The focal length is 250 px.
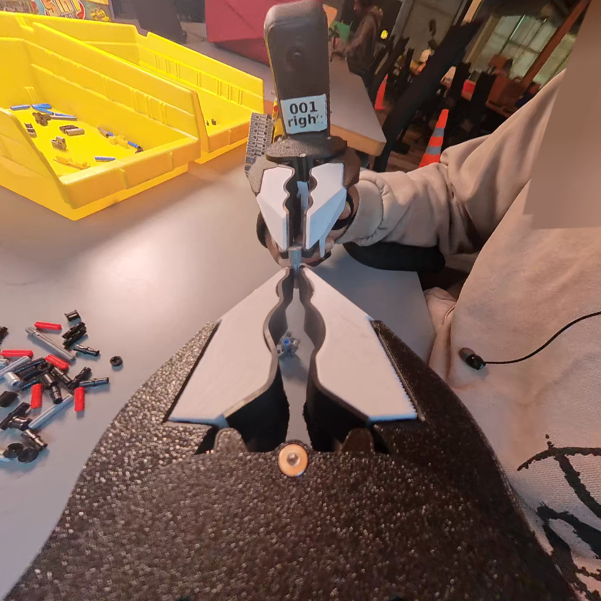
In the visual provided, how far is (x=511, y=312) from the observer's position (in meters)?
0.222

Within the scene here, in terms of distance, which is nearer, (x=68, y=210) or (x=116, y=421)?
(x=116, y=421)

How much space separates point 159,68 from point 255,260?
1.730ft

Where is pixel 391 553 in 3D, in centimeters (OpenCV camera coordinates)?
(1.5, 4.1, 4.1)

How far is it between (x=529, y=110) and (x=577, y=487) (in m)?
0.343

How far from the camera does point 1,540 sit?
0.415ft

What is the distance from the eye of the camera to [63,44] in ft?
1.135

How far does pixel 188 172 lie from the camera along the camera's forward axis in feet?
1.307

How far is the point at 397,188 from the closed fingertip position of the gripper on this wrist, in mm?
246

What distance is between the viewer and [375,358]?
0.081 m

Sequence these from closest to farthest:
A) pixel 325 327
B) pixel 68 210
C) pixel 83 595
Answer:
pixel 83 595, pixel 325 327, pixel 68 210

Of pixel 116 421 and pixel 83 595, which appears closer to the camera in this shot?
pixel 83 595

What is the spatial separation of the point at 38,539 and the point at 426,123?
5.347 m

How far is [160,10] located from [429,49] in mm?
5730

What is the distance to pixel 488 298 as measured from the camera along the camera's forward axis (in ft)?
0.804

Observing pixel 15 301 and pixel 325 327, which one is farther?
pixel 15 301

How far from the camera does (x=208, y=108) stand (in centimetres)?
53.3

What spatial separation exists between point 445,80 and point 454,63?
4.216 meters

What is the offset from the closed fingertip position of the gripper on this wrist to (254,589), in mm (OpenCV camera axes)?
(-7, 57, -115)

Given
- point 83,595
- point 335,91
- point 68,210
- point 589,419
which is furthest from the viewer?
point 335,91

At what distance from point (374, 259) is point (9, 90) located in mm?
581

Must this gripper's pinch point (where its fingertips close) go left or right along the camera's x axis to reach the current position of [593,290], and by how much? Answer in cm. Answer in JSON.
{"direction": "right", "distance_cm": 20.5}

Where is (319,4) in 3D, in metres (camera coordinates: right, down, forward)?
(0.013, -0.198, 0.169)

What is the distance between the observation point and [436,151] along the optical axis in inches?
80.00

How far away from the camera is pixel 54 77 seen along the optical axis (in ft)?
1.218

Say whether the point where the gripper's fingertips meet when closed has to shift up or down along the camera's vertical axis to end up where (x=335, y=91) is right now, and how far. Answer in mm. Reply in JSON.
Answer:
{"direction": "up", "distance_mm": 686}

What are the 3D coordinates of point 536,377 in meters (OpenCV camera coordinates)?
(0.175, 0.057, 0.187)
